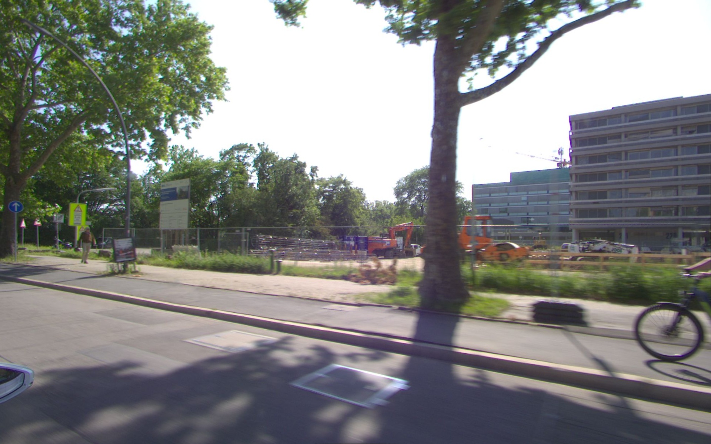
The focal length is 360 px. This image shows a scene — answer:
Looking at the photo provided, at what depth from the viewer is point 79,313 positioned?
7831 mm

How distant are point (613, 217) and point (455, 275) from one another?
272 ft

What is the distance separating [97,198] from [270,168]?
28.8 m

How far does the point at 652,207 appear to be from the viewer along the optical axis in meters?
70.2

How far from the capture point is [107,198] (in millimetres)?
52330

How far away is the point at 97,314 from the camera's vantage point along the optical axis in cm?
788

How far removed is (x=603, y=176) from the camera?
74.9 m

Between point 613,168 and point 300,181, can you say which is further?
point 613,168

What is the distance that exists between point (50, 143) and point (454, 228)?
88.9 ft

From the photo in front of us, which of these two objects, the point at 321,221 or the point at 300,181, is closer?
the point at 300,181

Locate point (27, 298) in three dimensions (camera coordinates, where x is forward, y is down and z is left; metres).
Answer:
(9.56, 1.77, 8.65)

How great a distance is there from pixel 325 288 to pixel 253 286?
2.25 metres

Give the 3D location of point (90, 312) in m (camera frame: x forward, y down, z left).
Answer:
(8.04, 1.79, 5.88)

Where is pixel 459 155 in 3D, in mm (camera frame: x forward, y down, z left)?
(8046, -1561, -2295)

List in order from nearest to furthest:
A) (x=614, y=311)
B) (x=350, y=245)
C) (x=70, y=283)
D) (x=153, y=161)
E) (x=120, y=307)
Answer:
(x=614, y=311)
(x=120, y=307)
(x=70, y=283)
(x=153, y=161)
(x=350, y=245)

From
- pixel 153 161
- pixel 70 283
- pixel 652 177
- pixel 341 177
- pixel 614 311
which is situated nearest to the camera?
pixel 614 311

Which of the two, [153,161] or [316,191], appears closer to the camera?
[153,161]

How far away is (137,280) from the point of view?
1268 centimetres

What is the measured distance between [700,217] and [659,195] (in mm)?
9475

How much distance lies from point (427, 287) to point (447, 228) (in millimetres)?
1316

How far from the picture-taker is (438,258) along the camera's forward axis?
7869 mm

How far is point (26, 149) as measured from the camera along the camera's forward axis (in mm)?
22770

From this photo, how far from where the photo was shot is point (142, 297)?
9.55m
